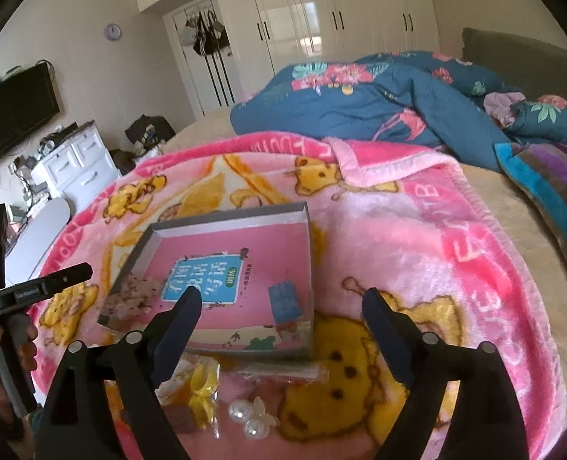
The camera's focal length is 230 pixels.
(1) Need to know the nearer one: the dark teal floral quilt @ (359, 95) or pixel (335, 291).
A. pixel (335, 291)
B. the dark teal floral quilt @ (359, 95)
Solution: A.
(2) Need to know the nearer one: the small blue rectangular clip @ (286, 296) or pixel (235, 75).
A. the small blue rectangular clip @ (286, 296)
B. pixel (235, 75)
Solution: A.
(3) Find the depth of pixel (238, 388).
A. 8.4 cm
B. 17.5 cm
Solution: B.
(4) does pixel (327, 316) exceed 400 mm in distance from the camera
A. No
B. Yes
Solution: A.
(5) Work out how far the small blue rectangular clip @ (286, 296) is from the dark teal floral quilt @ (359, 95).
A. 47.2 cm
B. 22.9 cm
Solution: A.
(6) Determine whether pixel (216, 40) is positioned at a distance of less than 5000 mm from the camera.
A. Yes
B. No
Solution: A.
